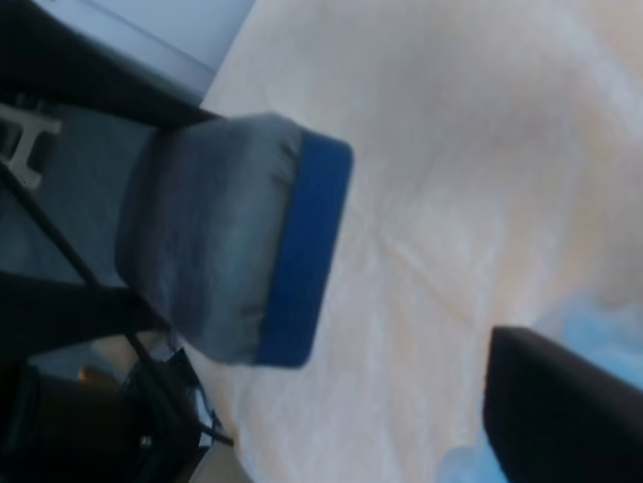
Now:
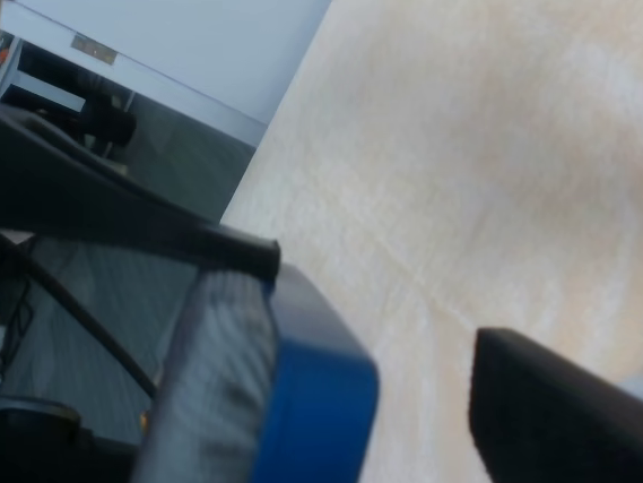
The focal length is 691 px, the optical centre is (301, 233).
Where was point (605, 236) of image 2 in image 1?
[548, 176]
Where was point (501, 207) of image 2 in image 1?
[450, 149]
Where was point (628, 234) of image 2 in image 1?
[570, 173]
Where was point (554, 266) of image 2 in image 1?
[499, 204]
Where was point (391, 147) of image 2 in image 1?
[344, 92]
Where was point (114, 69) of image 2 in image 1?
[57, 6]
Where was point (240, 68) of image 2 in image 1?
[188, 10]
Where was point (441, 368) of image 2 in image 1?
[389, 303]
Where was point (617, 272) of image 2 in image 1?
[559, 209]
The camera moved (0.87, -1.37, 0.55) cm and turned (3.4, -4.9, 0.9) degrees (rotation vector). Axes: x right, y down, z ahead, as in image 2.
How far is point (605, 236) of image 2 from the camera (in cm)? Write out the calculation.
Match in image 1: (548, 176)
Lens distortion: small
Corrected for the turn = (548, 176) rotated by (-3.4, 4.9, -0.9) degrees = (615, 211)
Shift in y = 211 − 236 = -25 px
Pixels from centre = 211 − 233 = -22 px
Depth = (focal length × move down − pixels from centre × move ahead) ÷ shift = (691 × (-1.37) − (-22) × 0.55) ÷ (-25) = (-946.67 − (-12.1)) ÷ (-25) = -934.57 ÷ (-25) = 37.4 cm
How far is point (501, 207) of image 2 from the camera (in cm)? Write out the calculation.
Match in image 1: (450, 149)
Lens distortion: small
Corrected for the turn = (450, 149) rotated by (-3.4, 4.9, -0.9) degrees = (511, 186)
Shift in y = 186 − 207 = -21 px
Pixels from centre = 186 − 233 = -47 px
Depth = (focal length × move down − pixels from centre × move ahead) ÷ shift = (691 × (-1.37) − (-47) × 0.55) ÷ (-21) = (-946.67 − (-25.85)) ÷ (-21) = -920.82 ÷ (-21) = 43.8 cm
